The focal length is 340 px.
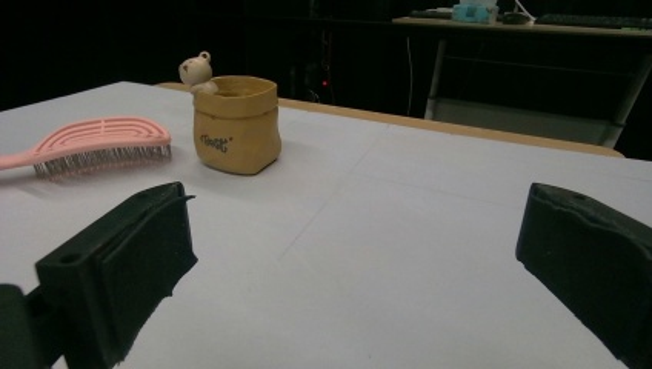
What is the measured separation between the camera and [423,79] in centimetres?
162.9

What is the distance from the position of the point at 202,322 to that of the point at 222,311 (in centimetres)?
1.1

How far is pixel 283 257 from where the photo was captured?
0.22m

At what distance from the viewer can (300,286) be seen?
0.664 feet

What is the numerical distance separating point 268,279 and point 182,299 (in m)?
0.05

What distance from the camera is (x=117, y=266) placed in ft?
0.20

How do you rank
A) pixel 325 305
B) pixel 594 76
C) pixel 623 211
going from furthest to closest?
1. pixel 594 76
2. pixel 623 211
3. pixel 325 305

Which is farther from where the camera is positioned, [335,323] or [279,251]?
[279,251]

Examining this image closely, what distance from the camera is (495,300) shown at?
0.20 m

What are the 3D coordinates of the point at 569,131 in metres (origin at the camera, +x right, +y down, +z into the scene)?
(1.080, -0.233, 1.466)

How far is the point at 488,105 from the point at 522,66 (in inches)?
8.25

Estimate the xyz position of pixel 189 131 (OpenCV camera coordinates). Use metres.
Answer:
(-0.169, -0.066, 0.415)

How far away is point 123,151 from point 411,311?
30.4 cm

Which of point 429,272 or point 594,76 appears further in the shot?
point 594,76

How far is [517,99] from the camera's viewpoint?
5.051 feet

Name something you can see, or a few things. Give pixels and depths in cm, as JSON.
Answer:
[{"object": "pot", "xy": [234, 122], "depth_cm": 28.9}, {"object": "brush", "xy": [93, 142], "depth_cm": 30.1}]

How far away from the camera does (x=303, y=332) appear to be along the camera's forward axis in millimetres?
175

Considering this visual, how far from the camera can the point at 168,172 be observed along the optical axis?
322 mm
